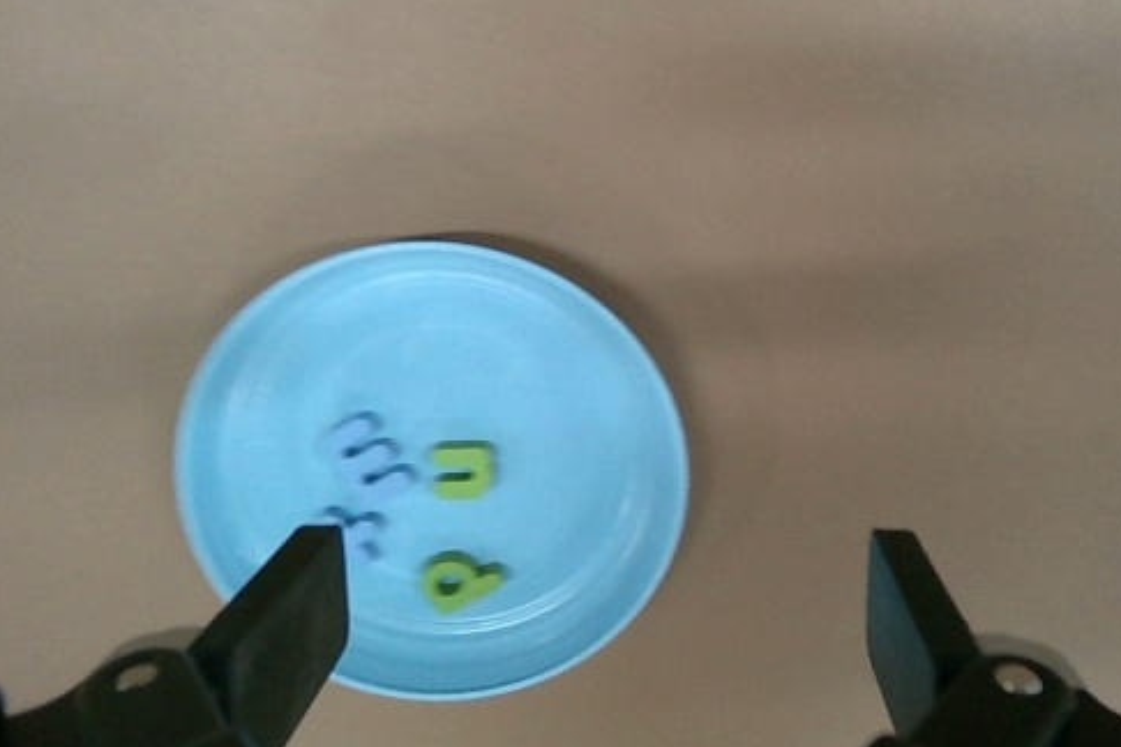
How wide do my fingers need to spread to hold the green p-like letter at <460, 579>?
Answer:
Approx. 2.9 centimetres
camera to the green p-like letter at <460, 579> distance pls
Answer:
Approx. 38.8 centimetres
